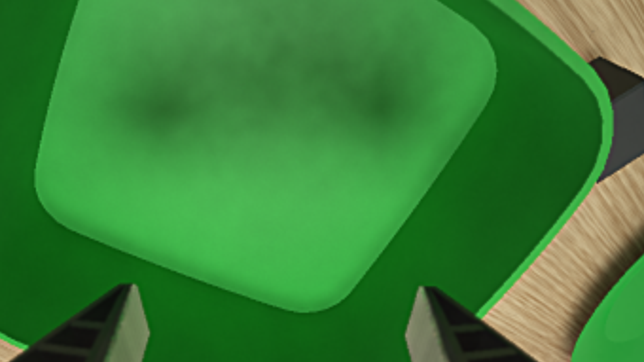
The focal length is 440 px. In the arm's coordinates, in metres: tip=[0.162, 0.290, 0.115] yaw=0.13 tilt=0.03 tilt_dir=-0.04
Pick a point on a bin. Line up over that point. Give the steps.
Bin: pixel (245, 120)
Going straight down, the gripper lands at: (272, 143)
Gap right in the image ~ -0.011 m
Gap up in the image ~ 0.009 m
Image right, in the arm's axes = (cos(yaw), sin(yaw)) = (cos(0.13), sin(0.13)) = (0.992, 0.130)
Image up, in the arm's axes = (-sin(yaw), cos(yaw)) = (-0.130, 0.992)
Move = gap right * image right + gap up * image up = -0.011 * (0.992, 0.130) + 0.009 * (-0.130, 0.992) = (-0.012, 0.007) m
New position = tip + move = (0.162, 0.290) + (-0.012, 0.007) = (0.150, 0.297) m
Length of the move = sqrt((-0.012)**2 + 0.007**2) = 0.014 m
Lined up already (within 0.02 m)? 0.014 < 0.02, so yes
